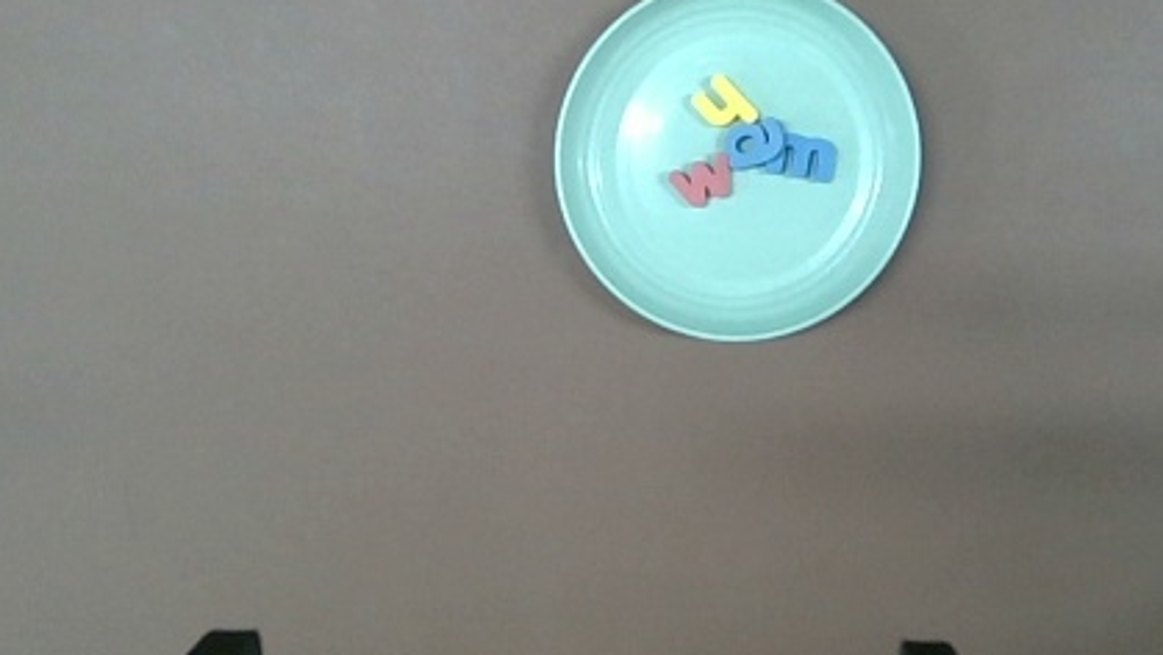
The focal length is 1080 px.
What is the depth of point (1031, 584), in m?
0.637
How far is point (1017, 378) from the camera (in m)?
0.624
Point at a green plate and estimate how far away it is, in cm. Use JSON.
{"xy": [756, 262], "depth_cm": 61.3}
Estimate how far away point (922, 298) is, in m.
0.620
